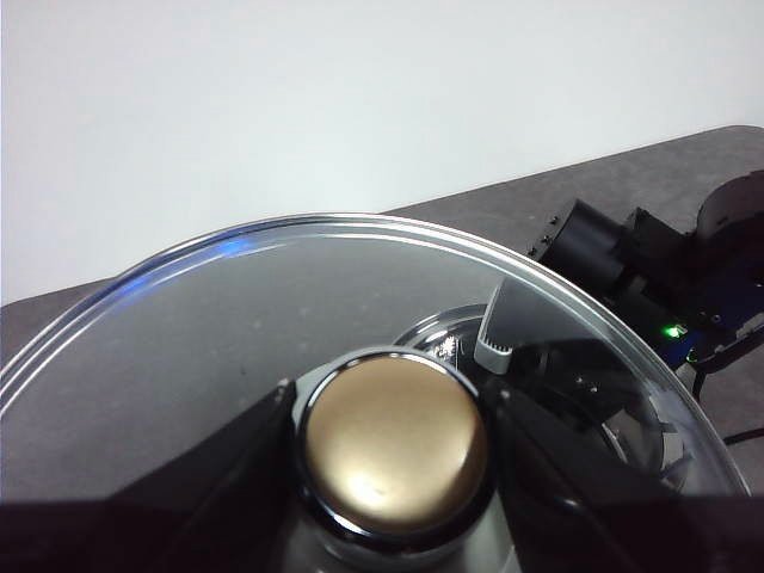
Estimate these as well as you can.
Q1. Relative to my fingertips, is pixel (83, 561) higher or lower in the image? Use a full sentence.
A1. In the image, pixel (83, 561) appears lower than the fingertips.

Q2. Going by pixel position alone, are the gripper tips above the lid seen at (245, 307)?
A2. No.

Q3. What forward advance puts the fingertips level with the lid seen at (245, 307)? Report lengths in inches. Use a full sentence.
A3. The forward offset of the lid seen at (245, 307) from the gripper's fingertips along the tool axis is 3.1 inches.

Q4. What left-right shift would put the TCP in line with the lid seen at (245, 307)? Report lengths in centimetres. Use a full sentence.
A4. To line the gripper up with the lid seen at (245, 307), it needs to move 5.6 centimetres to the left.

